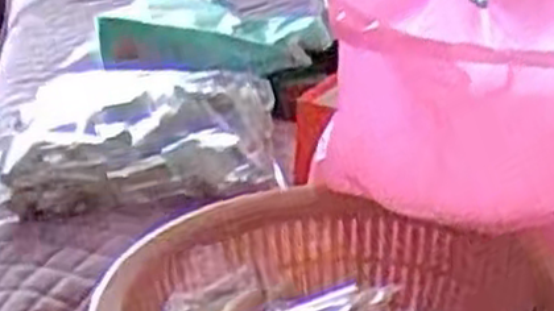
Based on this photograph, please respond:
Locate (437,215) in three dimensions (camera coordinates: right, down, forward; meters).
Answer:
(0.106, 0.040, 0.657)

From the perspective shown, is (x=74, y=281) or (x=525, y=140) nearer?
(x=525, y=140)

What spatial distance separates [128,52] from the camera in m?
1.152

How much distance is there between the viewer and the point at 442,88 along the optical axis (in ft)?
1.864

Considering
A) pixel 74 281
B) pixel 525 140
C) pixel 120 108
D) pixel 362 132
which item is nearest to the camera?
pixel 525 140

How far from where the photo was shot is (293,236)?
2.300 ft

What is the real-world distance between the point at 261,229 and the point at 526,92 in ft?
0.717

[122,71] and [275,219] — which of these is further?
[122,71]

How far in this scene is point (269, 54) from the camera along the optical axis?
3.698 ft

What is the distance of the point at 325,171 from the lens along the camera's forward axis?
0.694 metres

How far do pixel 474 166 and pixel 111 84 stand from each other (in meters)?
0.523

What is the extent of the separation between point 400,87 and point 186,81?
1.602ft

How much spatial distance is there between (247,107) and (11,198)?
0.269 meters

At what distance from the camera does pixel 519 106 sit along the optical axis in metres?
0.563

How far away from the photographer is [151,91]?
1.036m

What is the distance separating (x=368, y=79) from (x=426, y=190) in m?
0.083

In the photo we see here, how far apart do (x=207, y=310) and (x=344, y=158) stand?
15.0 cm

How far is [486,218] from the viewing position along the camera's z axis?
0.646m

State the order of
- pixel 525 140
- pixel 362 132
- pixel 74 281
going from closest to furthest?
pixel 525 140, pixel 362 132, pixel 74 281

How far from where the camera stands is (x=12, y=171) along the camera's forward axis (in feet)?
3.105

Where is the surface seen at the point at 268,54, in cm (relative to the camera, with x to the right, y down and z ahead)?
(-0.9, -11.3, 112.7)

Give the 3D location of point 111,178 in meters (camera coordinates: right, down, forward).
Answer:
(-0.146, 0.020, 0.929)

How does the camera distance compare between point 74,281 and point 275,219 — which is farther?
point 74,281
